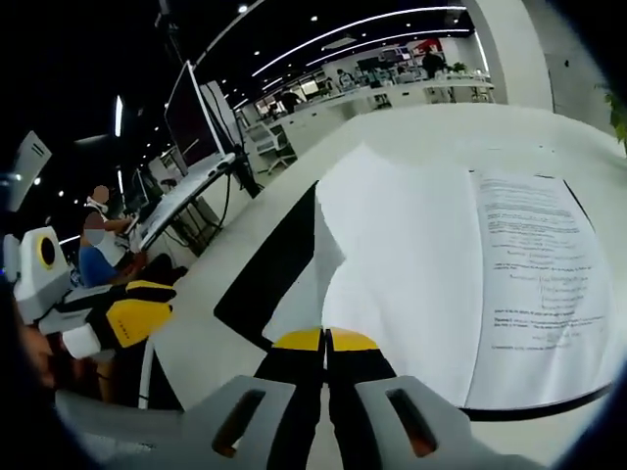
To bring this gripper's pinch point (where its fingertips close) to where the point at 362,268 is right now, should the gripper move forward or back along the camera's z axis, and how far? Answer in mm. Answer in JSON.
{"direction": "forward", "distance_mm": 74}

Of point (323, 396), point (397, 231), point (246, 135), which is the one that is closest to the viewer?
point (323, 396)

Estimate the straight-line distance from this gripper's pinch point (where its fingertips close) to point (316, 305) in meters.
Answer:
0.07

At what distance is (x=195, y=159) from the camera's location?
448 mm

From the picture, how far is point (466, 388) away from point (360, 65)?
19.836 ft

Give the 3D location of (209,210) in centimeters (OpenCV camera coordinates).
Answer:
(-99.7, -25.9, 162.6)

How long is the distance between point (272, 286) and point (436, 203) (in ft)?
0.73

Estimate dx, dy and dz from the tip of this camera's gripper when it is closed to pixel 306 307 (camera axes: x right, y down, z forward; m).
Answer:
(-0.019, 0.005, 0.069)

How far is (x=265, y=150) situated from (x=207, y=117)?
2.84m

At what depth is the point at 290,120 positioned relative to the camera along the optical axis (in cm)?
247.9

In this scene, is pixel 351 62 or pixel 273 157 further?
pixel 351 62

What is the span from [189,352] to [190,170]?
0.53 m

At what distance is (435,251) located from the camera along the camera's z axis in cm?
17.6

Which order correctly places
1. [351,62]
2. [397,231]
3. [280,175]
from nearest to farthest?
[397,231]
[280,175]
[351,62]

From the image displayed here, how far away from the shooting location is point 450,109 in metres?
0.55

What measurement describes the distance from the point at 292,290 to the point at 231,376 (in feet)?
0.39

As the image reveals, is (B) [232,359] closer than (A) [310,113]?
Yes

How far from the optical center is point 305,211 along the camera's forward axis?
343mm

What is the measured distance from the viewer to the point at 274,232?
0.33 metres

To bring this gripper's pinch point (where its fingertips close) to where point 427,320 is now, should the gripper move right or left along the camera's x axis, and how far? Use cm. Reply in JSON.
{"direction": "right", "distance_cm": 7.6}

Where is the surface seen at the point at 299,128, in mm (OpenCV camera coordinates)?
(-293, -1436, 2406)

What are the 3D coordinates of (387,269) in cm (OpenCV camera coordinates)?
(6.2, 2.9, 18.7)

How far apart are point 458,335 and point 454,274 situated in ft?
0.18

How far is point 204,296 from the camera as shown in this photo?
28.1cm

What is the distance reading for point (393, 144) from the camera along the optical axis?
0.43 m

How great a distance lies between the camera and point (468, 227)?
0.570ft

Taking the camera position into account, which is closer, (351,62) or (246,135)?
(246,135)
